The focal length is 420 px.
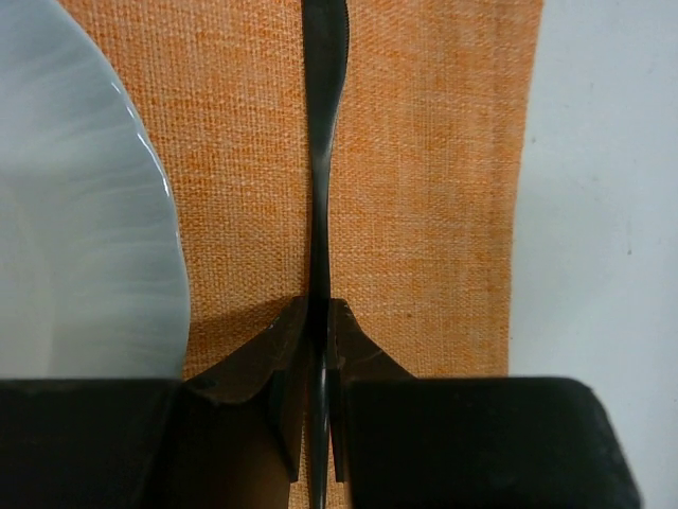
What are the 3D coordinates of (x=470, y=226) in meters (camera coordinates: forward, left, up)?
(0.178, -0.056, 0.015)

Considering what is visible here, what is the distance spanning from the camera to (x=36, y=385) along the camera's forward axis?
0.110 feet

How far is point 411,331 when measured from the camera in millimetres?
176

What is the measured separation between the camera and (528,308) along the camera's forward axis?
0.741ft

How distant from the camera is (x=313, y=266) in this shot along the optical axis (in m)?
0.149

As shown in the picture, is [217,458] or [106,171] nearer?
[217,458]

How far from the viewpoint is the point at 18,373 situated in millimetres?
97

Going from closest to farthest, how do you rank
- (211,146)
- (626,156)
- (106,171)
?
(106,171)
(211,146)
(626,156)

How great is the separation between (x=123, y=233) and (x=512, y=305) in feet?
0.627

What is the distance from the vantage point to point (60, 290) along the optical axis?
0.093 m

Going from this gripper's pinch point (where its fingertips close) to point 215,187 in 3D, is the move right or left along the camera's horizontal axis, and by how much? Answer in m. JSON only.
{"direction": "left", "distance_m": 0.034}

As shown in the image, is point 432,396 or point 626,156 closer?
point 432,396

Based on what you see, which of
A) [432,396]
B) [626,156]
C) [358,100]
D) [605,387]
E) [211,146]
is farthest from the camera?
[605,387]

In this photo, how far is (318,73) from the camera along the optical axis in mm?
139

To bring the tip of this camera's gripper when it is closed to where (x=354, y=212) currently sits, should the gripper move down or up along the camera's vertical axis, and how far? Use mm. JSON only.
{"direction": "up", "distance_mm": 34}

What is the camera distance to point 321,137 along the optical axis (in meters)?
0.143

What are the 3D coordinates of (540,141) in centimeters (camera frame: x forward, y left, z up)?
(21.1, -10.2, 6.1)

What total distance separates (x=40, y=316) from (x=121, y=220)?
0.101ft

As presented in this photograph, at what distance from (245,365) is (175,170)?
0.069 m

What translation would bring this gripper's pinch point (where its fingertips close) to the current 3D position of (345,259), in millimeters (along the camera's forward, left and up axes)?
(7, -7, 17)

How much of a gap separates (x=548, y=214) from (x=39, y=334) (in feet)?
0.742

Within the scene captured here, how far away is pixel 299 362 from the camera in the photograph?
0.344ft

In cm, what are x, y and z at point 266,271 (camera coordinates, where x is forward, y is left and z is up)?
(14.2, 2.6, -0.4)

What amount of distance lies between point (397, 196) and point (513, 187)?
0.061 m

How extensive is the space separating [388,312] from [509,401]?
13.7cm

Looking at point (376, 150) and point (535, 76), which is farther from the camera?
point (535, 76)

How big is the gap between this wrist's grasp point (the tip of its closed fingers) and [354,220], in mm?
34
